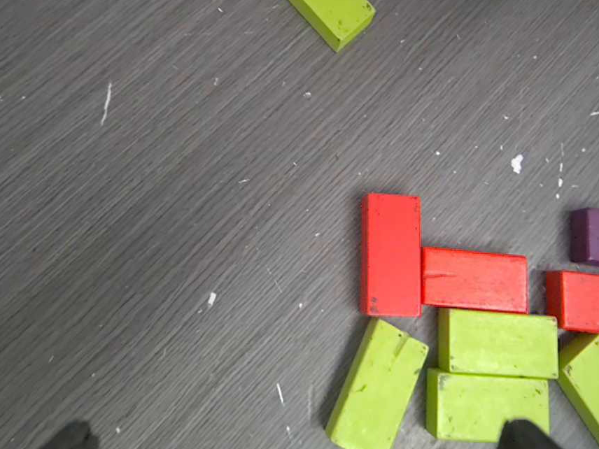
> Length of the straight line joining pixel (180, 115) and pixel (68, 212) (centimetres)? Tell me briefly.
The real-world distance between pixel (180, 115) and pixel (68, 212) is approximately 7.7 centimetres.
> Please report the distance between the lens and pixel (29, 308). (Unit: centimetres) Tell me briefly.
In camera coordinates, pixel (29, 308) has a depth of 23.7 centimetres.
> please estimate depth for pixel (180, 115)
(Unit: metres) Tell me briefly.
In camera coordinates, pixel (180, 115) has a depth of 0.258 metres.
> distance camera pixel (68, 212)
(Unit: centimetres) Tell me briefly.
The distance from the camera to pixel (68, 212) is 24.4 centimetres.
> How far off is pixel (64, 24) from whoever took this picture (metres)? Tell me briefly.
From the viewpoint of this photo, pixel (64, 24) is 0.257 metres away.
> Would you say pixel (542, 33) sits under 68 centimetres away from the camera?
yep
